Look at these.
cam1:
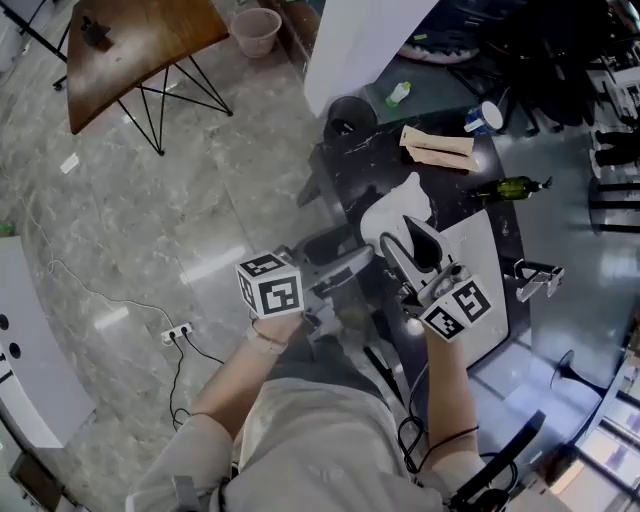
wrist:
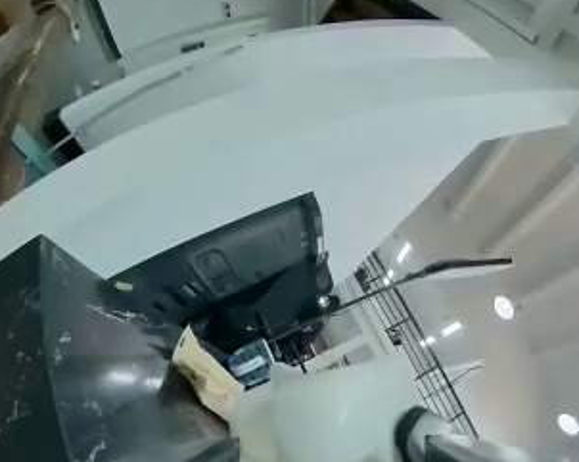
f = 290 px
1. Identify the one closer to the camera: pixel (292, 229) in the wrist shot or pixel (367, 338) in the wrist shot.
Pixel (292, 229) in the wrist shot.
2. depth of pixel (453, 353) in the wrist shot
About 621 cm.
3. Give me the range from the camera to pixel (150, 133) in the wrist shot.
About 75 cm.
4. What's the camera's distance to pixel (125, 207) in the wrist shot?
About 67 cm.
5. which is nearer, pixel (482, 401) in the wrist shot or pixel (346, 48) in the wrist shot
Pixel (346, 48) in the wrist shot.
